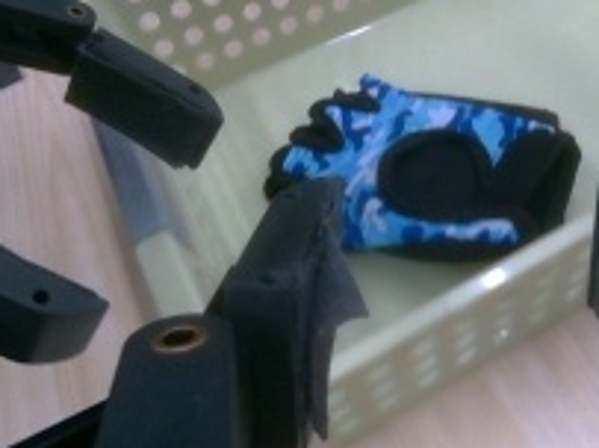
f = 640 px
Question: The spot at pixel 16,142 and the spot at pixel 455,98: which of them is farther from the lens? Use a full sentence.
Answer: Between the spot at pixel 16,142 and the spot at pixel 455,98, the one lying at greater depth is the spot at pixel 16,142.

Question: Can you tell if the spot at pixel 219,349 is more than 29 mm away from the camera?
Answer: yep

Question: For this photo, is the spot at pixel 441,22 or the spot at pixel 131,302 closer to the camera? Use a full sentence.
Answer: Depth-wise, of the spot at pixel 441,22 and the spot at pixel 131,302, the nearer is the spot at pixel 131,302.

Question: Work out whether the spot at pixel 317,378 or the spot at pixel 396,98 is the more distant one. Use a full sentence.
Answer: Of the spot at pixel 317,378 and the spot at pixel 396,98, the one farther from the camera is the spot at pixel 396,98.

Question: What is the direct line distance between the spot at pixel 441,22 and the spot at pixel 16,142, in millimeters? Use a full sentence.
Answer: In the real scene, the spot at pixel 441,22 and the spot at pixel 16,142 are separated by 228 mm, point to point.

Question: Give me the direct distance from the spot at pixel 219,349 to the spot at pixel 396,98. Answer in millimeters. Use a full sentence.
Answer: The spot at pixel 219,349 and the spot at pixel 396,98 are 230 mm apart.

